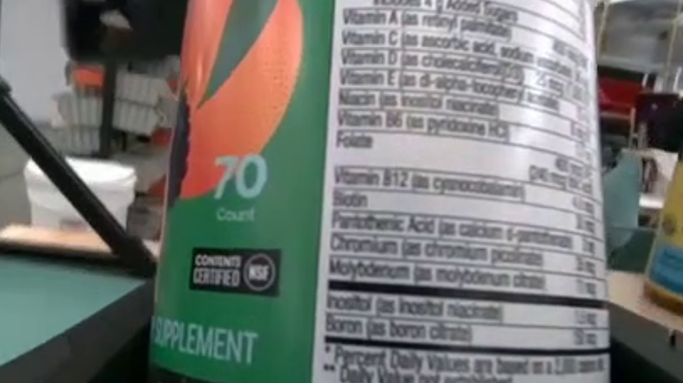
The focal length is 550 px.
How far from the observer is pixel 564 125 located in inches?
2.86

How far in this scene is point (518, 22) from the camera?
0.070 metres

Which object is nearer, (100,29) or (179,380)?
(179,380)

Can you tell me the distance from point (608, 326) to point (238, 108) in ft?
0.183

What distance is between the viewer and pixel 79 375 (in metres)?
0.059

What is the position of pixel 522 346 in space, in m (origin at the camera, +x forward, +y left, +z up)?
(0.063, -0.020, -0.017)

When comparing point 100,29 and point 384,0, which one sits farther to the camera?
point 100,29

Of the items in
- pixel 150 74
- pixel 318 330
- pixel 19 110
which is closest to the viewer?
pixel 318 330

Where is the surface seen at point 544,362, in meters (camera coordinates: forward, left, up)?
(0.064, -0.023, -0.019)

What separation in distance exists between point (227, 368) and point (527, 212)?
0.039m

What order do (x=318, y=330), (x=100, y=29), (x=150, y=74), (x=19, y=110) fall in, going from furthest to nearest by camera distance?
(x=150, y=74) > (x=19, y=110) > (x=100, y=29) > (x=318, y=330)

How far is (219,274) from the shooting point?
2.54 inches

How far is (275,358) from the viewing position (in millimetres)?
60

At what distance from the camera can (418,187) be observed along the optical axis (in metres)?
0.062

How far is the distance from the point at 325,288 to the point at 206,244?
0.054 ft

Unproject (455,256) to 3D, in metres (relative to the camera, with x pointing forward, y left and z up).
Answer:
(0.062, -0.012, -0.007)

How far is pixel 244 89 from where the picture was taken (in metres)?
0.067

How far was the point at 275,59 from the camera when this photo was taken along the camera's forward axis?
0.066 m

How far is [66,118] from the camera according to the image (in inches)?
95.10

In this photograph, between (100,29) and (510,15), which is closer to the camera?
(510,15)
